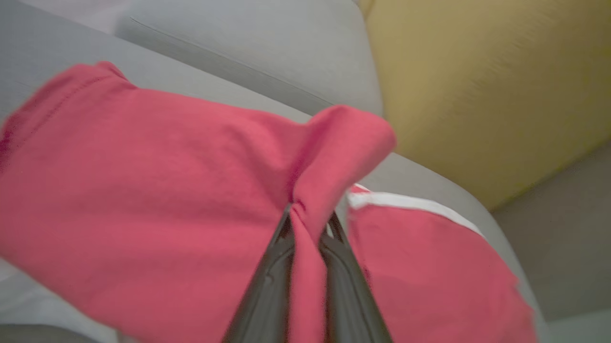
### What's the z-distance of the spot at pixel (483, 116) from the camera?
Somewhere near 37.6 cm.

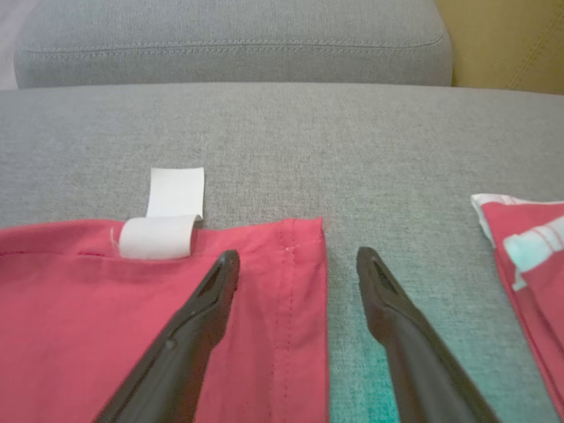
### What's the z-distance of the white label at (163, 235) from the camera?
Somewhere near 11.3 cm.

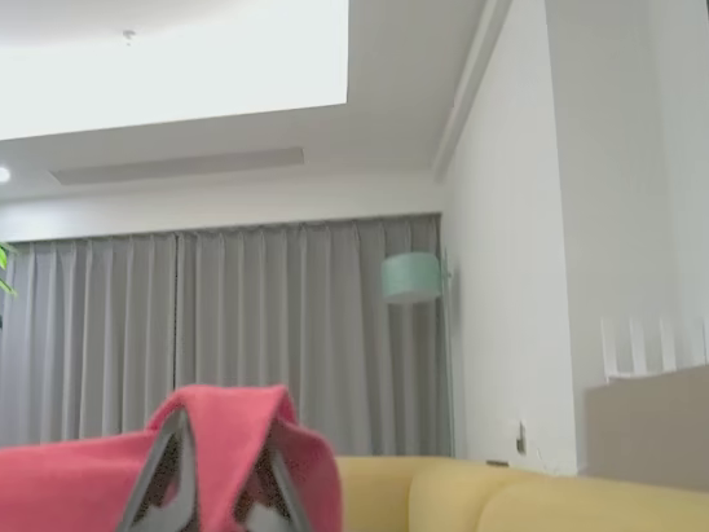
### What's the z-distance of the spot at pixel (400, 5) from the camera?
Somewhere near 265.3 cm.

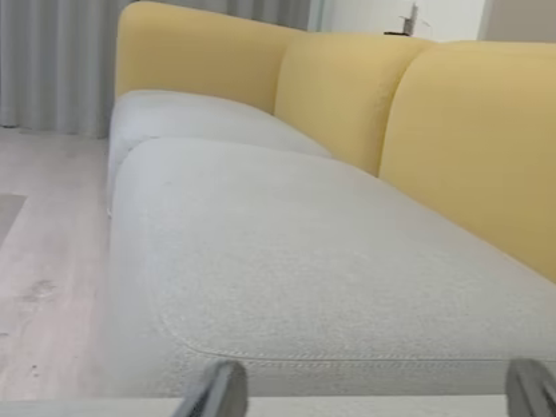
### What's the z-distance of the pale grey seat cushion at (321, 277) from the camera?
Somewhere near 66.2 cm.

